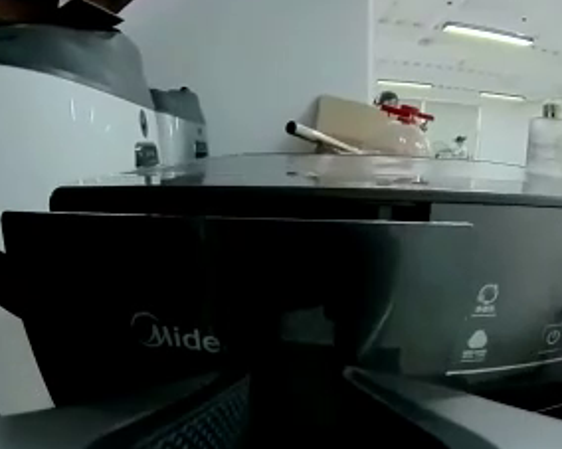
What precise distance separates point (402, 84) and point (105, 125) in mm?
6515

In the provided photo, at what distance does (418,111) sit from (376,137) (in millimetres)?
525

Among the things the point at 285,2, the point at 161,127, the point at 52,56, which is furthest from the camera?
the point at 285,2

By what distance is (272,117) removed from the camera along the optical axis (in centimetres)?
151.6

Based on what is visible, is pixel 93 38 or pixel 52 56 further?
pixel 93 38

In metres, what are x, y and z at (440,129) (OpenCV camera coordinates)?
(3.647, -2.209, 6.162)

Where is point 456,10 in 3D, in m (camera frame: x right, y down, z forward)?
(2.007, -2.514, 2.711)

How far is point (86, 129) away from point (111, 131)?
5.3 cm

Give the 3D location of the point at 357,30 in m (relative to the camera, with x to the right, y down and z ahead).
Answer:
(0.389, -1.021, 1.374)

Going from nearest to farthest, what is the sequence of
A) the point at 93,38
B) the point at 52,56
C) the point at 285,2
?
the point at 52,56, the point at 93,38, the point at 285,2

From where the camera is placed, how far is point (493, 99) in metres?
5.513

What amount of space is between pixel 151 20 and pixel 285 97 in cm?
84.3

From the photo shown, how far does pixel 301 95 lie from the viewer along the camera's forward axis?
148.0 cm

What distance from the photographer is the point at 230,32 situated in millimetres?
1385

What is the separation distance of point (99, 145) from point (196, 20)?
1.368 m

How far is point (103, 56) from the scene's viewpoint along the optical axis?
0.394 metres

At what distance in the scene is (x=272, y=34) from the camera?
4.561ft

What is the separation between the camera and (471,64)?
13.907 feet

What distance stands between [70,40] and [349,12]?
147.0 centimetres

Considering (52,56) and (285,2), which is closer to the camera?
(52,56)

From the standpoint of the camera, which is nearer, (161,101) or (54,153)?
(54,153)

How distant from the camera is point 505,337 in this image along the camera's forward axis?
0.395 ft

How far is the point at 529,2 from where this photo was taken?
82.43 inches
